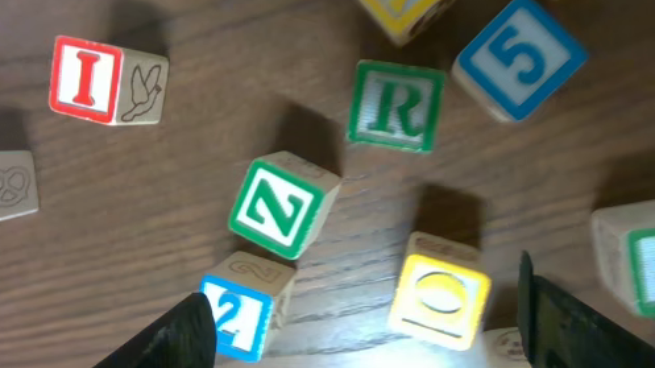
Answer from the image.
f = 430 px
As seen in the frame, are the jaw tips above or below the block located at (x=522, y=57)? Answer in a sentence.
The jaw tips appear below the block located at (x=522, y=57) in the frame.
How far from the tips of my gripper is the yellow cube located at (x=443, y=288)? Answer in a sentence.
From the fingertips, the distance to the yellow cube located at (x=443, y=288) comes to 63 mm.
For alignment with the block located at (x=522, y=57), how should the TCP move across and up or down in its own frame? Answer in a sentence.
The in-plane displacement from the gripper axis to the block located at (x=522, y=57) amounts to 53 mm to the right and 47 mm up.
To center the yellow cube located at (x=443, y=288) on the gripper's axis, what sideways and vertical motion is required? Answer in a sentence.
Aligning the claw with the yellow cube located at (x=443, y=288) in the gripper frame takes 31 mm to the right and 29 mm down.
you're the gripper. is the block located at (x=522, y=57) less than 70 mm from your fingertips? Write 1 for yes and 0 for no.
0
